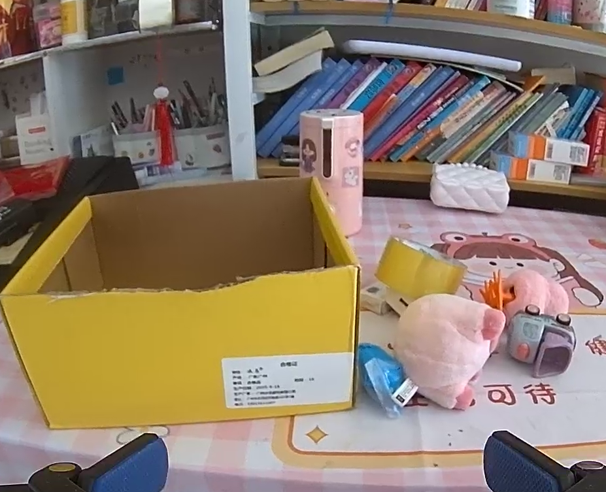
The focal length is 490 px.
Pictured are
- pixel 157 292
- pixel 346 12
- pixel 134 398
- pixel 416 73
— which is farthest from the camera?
pixel 416 73

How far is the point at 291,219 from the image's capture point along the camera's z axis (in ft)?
1.604

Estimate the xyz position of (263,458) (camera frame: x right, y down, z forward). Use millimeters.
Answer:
(-27, 136, 294)

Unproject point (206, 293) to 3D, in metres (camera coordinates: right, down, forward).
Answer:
(-0.057, 0.027, 0.284)

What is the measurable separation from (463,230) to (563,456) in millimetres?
419

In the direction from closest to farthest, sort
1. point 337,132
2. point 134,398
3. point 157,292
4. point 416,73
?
point 157,292 → point 134,398 → point 337,132 → point 416,73

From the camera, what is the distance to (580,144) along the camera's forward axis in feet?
2.437

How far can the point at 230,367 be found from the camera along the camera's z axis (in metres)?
0.308

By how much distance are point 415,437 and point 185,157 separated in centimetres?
80.8

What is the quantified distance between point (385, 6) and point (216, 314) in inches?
23.95

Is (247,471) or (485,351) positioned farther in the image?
(485,351)

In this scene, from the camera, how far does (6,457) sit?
312mm

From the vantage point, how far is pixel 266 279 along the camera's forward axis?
11.21 inches

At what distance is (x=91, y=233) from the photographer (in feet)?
1.513

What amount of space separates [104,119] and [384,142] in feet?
2.090

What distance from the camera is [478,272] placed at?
0.540 metres

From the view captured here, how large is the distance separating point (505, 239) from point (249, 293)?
18.27 inches

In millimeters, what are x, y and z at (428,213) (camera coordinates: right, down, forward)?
(188, -52, 722)

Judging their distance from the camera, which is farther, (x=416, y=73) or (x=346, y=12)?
(x=416, y=73)

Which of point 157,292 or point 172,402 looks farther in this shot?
point 172,402

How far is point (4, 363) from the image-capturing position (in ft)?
1.283

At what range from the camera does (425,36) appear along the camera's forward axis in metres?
0.806

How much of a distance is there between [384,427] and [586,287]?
0.342m
